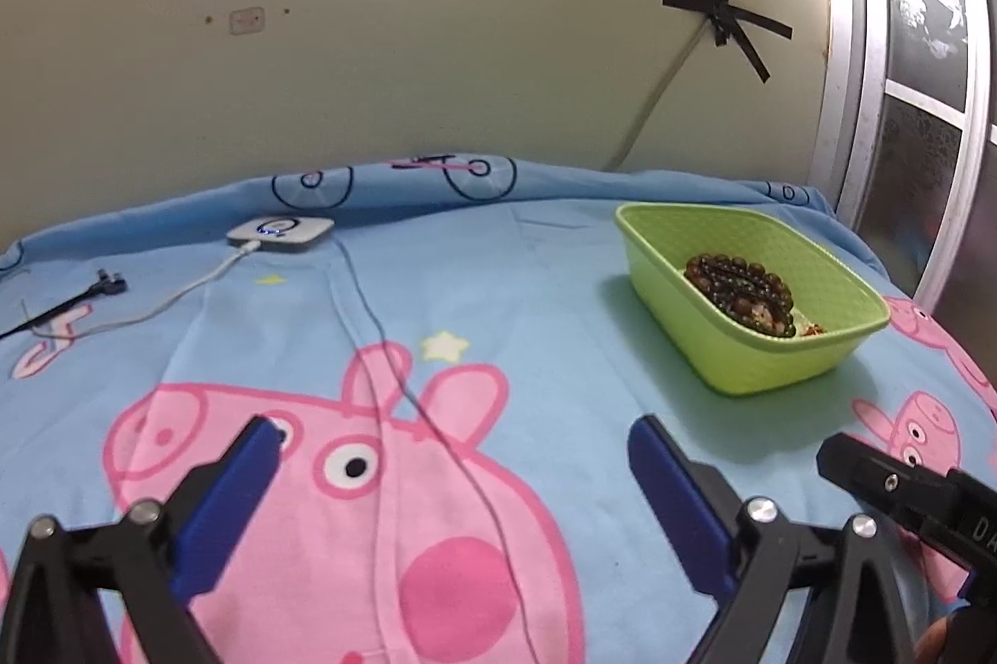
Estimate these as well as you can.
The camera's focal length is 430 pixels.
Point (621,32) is 18.6 centimeters above the table.
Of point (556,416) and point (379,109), point (556,416) is lower.
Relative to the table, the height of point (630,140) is 6.5 centimeters.
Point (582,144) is 5.8 centimeters above the table.
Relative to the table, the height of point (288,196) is 2.9 centimeters.
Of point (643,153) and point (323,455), point (323,455) is lower.
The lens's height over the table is 15.5 centimeters.
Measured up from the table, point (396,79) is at 12.6 centimeters.
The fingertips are 5.1 centimeters off the table.
